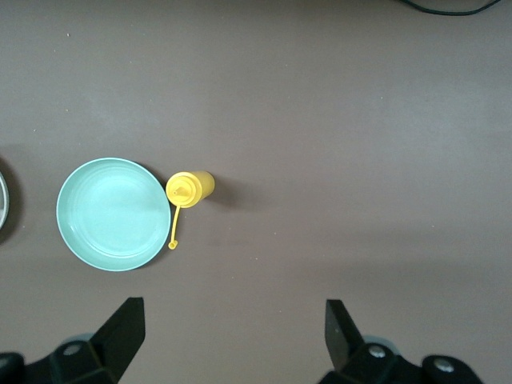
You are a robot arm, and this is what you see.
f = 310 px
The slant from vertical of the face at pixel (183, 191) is 83 deg.
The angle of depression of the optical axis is 84 deg.
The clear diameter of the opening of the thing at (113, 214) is 187 millimeters.
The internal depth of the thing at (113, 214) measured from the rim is 19 millimeters.
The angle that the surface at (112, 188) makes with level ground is 1 deg.
